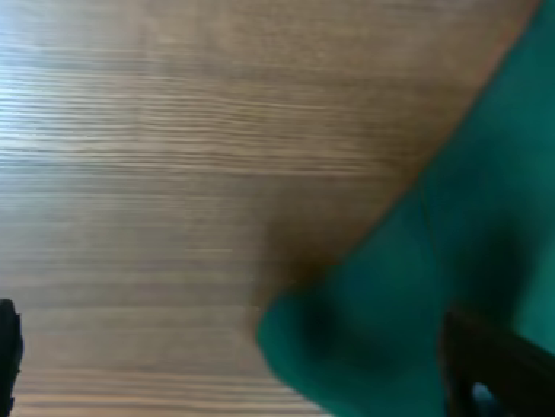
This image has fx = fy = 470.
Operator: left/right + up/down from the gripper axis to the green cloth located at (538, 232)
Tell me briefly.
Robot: Shift 17.6 cm to the right and 8.5 cm down.
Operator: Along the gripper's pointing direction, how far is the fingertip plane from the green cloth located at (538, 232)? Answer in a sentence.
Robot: The approach depth from the fingertips to the green cloth located at (538, 232) is about 15.2 cm.
